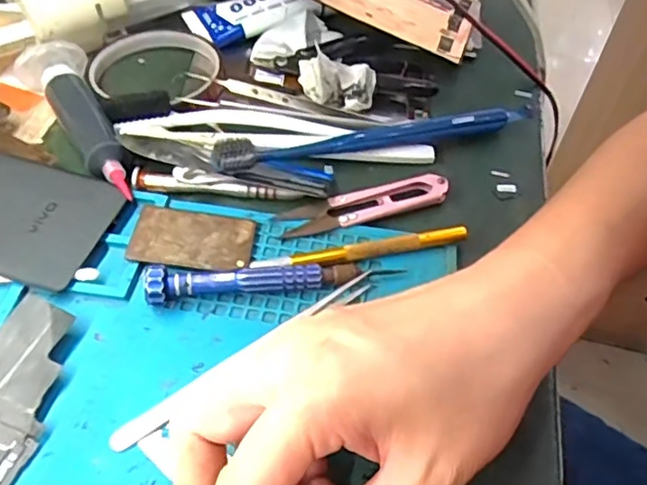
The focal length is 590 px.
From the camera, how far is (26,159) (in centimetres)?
33.6

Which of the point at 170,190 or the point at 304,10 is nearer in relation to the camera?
the point at 170,190

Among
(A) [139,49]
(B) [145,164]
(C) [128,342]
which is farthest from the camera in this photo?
(A) [139,49]

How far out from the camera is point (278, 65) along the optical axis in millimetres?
408

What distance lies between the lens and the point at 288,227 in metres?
0.32

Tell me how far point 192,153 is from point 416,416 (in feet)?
0.74

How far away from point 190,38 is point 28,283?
21.4 cm

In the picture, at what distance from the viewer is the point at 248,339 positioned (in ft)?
0.91

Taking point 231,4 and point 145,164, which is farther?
point 231,4

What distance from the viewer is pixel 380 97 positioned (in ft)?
1.29

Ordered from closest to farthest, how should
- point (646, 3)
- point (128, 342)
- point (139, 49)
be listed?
point (128, 342)
point (139, 49)
point (646, 3)

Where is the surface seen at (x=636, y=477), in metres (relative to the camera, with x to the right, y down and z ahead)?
(0.259, 0.194, 0.466)

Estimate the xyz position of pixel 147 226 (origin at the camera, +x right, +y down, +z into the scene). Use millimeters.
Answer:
(-91, -8, 310)

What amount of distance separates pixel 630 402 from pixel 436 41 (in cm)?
94.7

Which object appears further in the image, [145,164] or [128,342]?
[145,164]

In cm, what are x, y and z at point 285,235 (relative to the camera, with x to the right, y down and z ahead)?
(-2.0, -0.4, 31.6)

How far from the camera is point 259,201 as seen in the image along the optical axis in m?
0.33

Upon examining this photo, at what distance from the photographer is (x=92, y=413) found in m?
0.25

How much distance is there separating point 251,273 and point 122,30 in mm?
240

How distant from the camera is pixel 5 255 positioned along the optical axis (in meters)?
0.29

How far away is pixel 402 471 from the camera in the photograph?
0.18 metres

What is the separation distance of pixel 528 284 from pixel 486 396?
0.04m

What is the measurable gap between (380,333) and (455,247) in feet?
0.48
